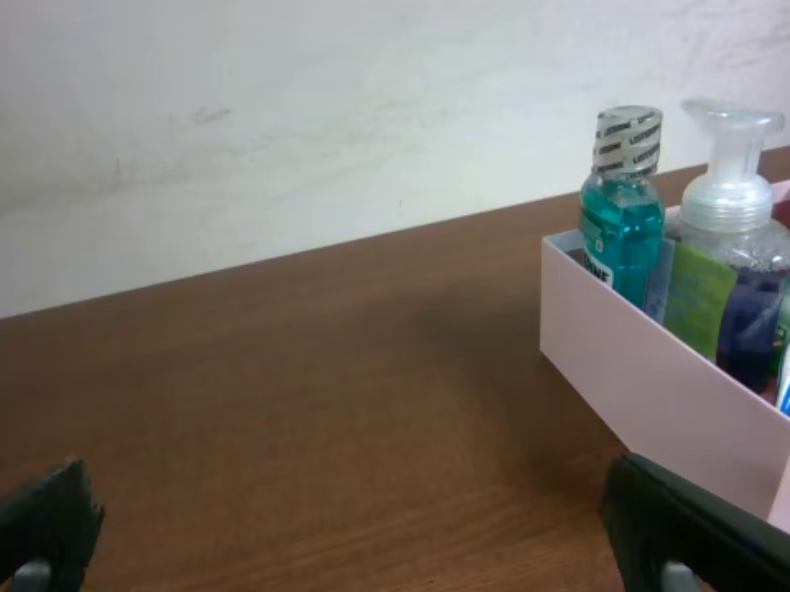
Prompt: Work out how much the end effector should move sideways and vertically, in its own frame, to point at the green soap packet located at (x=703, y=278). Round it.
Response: Shift 0.20 m to the right and 0.05 m down.

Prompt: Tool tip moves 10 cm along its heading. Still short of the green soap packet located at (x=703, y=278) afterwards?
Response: Yep.

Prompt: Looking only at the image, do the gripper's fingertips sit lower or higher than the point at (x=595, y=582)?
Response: In the image, the gripper's fingertips appear higher than the point at (x=595, y=582).

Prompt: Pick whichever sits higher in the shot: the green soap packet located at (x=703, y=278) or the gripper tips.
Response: The green soap packet located at (x=703, y=278) is higher in the shot.

